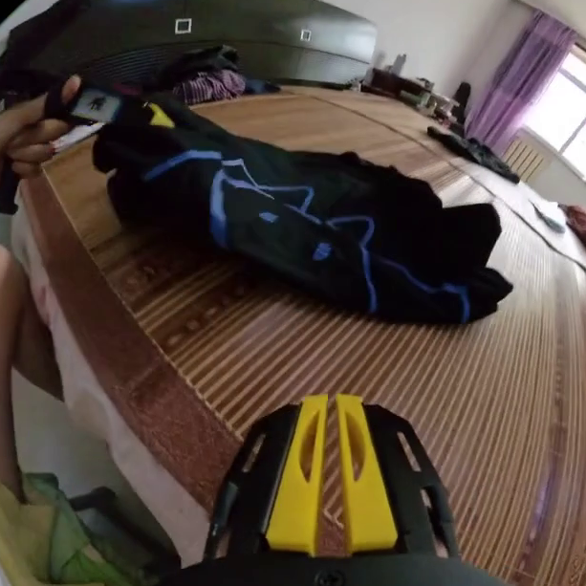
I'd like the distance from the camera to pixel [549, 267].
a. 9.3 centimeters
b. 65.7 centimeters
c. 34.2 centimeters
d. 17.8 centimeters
b.
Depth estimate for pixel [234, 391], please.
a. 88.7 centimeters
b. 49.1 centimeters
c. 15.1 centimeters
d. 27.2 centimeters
d.
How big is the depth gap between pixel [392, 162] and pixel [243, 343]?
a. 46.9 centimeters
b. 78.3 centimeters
a.
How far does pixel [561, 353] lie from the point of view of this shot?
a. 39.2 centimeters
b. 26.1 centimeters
a.
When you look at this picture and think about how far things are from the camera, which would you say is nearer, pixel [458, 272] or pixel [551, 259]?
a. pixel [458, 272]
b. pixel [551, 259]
a.
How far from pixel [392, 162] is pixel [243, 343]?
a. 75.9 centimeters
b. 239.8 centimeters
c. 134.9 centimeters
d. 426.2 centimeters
a.
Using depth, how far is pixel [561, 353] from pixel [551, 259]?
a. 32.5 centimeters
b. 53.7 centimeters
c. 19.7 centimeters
b.
